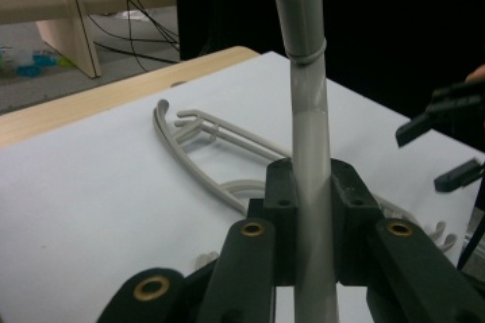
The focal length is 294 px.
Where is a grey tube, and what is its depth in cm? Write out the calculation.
Pixel: (311, 203)
Edges: (292, 163), (330, 161)
Size in pixels = √((330 − 292)² + (163 − 161)²) = 38 px
Physical size ≈ 1.3 cm
Distance from the camera = focal length × physical size / size in pixels = 294 × 1.3 / 38 = 10.1 cm
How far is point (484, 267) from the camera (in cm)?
110.7
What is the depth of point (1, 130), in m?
0.393
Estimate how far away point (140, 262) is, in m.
0.279
